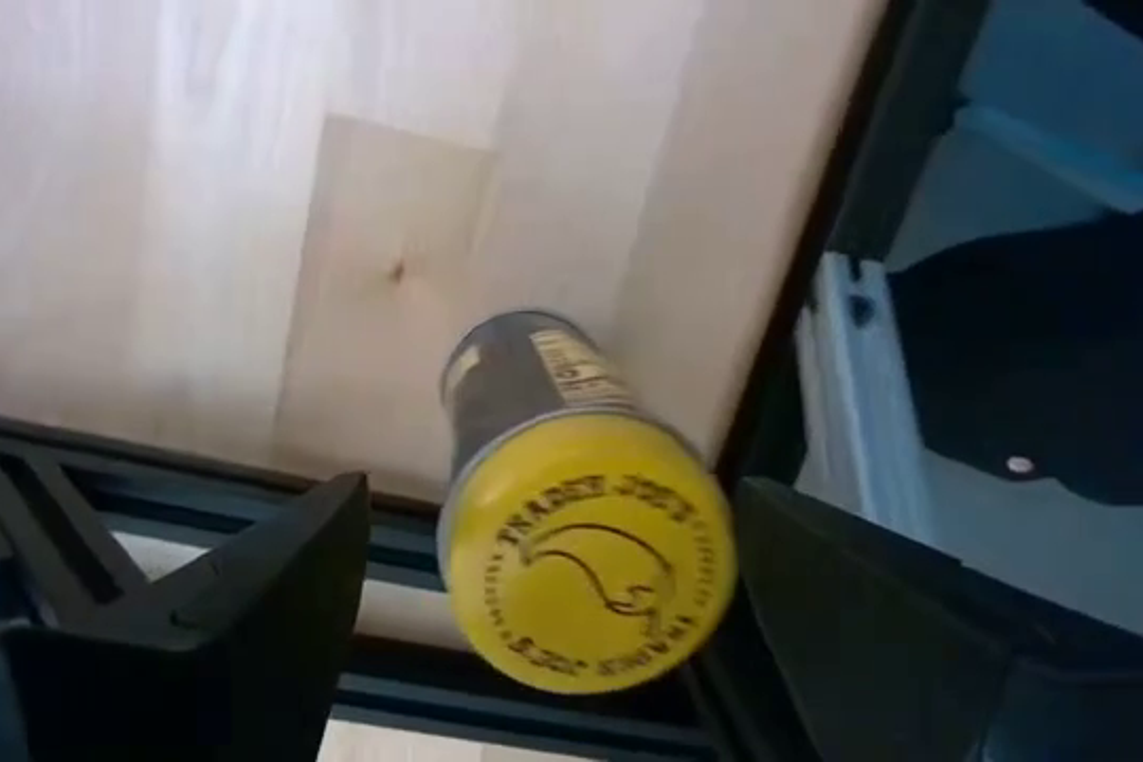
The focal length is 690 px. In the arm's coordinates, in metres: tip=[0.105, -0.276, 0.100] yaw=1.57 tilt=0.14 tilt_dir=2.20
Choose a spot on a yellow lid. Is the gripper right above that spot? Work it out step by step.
Yellow lid: at (591, 557)
Where the gripper would land: (537, 508)
Error right in the image: about 0.008 m
Error up in the image: about -0.006 m
Image right, in the arm's axes = (cos(yaw), sin(yaw)) = (cos(1.57), sin(1.57)) = (0.001, 1.000)
Image up, in the arm's axes = (-sin(yaw), cos(yaw)) = (-1.000, 0.001)
Move = error right * image right + error up * image up = 0.008 * (0.001, 1.000) + (-0.006) * (-1.000, 0.001) = (0.006, 0.008) m
Target = tip + move = (0.105, -0.276) + (0.006, 0.008) = (0.111, -0.268) m
Length of the move = sqrt(0.006^2 + 0.008^2) = 0.010 m
Lined up (within 0.02 m)? 0.010 < 0.02, so yes
